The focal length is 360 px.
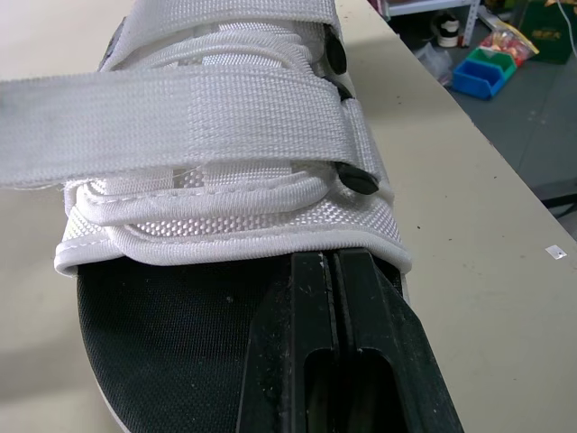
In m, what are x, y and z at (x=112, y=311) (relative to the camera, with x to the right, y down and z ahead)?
(-0.050, 0.027, 0.100)

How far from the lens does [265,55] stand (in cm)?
9.7

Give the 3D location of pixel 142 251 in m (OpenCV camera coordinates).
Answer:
(-0.034, 0.008, 0.083)

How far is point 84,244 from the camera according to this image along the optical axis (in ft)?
0.305

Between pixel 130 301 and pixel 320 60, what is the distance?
94mm

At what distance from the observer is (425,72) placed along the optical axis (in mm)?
222

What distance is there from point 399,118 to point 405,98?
19mm

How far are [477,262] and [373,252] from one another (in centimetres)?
7.3

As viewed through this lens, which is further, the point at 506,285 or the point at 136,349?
the point at 506,285

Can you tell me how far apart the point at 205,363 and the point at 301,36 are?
0.099 metres

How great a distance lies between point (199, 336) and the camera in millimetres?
95

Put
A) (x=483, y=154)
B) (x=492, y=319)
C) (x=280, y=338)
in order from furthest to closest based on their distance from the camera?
(x=483, y=154) → (x=492, y=319) → (x=280, y=338)

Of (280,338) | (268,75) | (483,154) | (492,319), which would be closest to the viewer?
(280,338)

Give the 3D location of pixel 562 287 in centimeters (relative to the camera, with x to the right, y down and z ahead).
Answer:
(9.9, 2.6, 12.6)

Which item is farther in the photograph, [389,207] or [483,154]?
[483,154]

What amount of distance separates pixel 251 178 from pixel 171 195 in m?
0.018

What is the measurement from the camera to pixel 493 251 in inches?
5.47

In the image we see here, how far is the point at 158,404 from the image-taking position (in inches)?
3.35

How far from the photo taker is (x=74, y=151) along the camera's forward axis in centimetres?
7.2

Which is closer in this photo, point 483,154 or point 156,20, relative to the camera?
point 156,20

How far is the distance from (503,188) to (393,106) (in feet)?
0.249

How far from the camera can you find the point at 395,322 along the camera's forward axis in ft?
0.208

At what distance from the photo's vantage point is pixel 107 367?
0.092 meters
